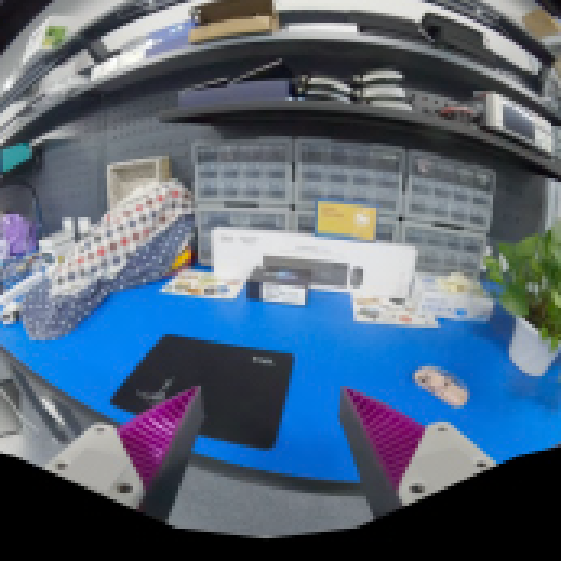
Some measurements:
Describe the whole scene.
A two-fingered gripper with purple ridged pads reaches over a bright blue work surface holding a black mat, a pale computer mouse, several boxes and a potted plant. Patterned fabric is piled on the left, and clear plastic drawers stand along the back. Above them, dark shelves hold assorted boxes and equipment.
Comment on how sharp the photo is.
The photo is low-resolution and somewhat blurry, so small text and fine details are hard to make out.
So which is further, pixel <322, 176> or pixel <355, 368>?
pixel <322, 176>
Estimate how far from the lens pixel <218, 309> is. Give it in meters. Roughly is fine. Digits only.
0.64
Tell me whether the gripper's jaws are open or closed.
The jaws are open, with a wide gap between them.
